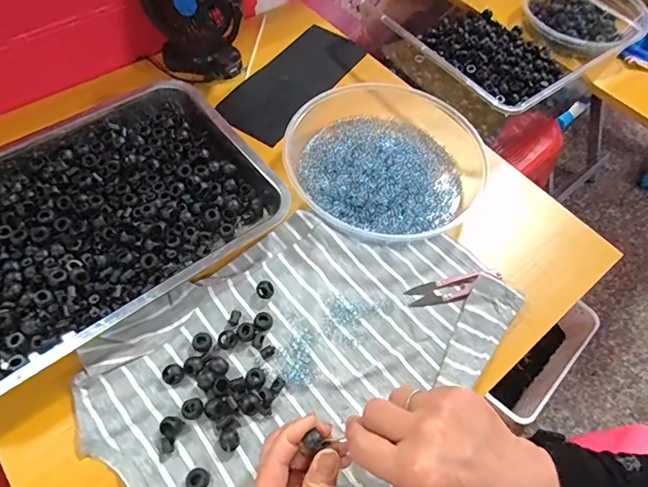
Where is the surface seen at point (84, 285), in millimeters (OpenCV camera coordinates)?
(-223, 39, 413)

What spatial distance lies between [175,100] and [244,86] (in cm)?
9.9

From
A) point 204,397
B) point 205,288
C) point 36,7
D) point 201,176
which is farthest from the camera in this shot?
point 36,7

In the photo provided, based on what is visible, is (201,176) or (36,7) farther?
(36,7)

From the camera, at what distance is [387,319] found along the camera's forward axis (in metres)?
0.436

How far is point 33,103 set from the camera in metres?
0.584

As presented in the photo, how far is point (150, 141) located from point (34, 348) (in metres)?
0.251

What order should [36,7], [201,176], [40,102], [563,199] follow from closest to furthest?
[201,176], [36,7], [40,102], [563,199]

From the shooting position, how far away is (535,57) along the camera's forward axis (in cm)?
68.5

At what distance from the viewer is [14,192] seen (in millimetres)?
467

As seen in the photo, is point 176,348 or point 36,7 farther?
point 36,7

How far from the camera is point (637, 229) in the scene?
3.992 ft

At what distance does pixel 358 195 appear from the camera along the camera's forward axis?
478 mm

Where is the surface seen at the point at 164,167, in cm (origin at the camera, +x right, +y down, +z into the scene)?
(-17.9, -8.6, 49.9)

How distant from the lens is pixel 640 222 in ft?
4.016

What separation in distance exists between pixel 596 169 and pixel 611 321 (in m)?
0.527

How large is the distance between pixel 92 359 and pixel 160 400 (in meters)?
0.075

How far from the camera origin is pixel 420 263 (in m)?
0.471

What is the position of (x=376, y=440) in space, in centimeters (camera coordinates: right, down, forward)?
(3.3, 12.6, 28.5)

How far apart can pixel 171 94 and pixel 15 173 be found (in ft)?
0.644

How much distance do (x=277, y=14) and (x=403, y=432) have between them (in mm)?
641

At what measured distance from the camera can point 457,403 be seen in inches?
11.23

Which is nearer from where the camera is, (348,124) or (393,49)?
(348,124)
